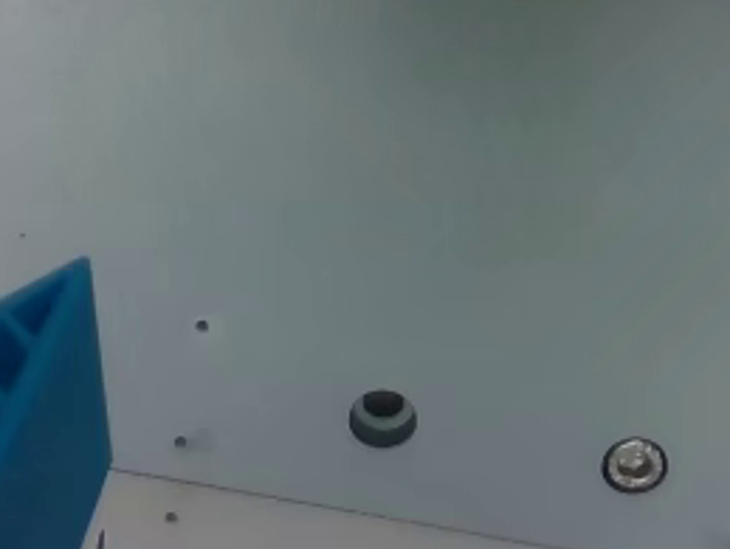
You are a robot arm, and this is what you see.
What distance separates the spot at pixel (387, 395) from the camera? Tell me briefly.
=> Close to 45.5 centimeters.
Which is further off, the spot at pixel (601, 1) or the spot at pixel (162, 522)? Answer in a sentence.
=> The farther one is the spot at pixel (162, 522).
Tell me how far into the scene the pale grey metal plate near (441, 43) sits, measured from the camera. Answer in a sentence.
=> The depth is 40.8 centimeters.
How far away does the spot at pixel (570, 325) sit from the point where this was shot? Tell me briefly.
=> Roughly 44.4 centimeters from the viewpoint.
